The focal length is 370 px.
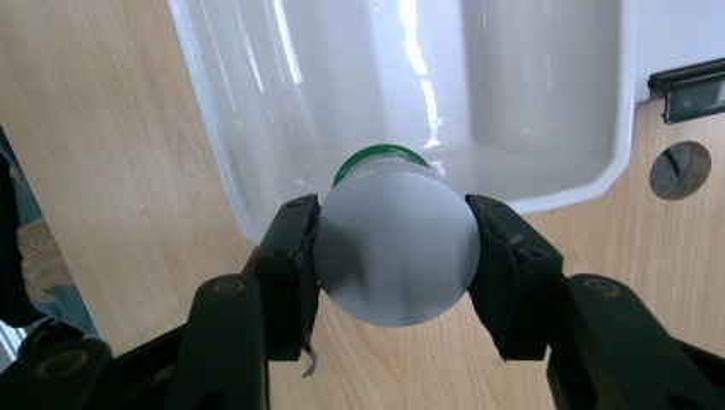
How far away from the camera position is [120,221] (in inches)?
11.67

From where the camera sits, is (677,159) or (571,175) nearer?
(571,175)

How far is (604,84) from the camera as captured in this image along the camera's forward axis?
0.248m

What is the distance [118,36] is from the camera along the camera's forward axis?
256 millimetres

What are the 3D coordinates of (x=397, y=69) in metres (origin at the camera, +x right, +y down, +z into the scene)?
(0.026, -0.098, 0.269)

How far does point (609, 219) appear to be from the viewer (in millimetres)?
312

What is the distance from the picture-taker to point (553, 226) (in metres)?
0.312

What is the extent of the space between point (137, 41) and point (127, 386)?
0.270 metres

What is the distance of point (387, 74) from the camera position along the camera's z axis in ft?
0.885

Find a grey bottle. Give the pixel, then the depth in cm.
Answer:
[394, 251], 8.7 cm

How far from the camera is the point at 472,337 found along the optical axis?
343 millimetres

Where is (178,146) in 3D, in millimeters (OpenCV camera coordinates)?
(-139, -44, 280)

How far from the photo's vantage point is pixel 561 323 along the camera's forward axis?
0.229 ft

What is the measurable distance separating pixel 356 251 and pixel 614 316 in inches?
2.02

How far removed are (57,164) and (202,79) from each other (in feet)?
0.713

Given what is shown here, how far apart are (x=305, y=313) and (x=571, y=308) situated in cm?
5.1

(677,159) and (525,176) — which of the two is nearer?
(525,176)

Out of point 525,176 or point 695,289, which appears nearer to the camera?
point 525,176
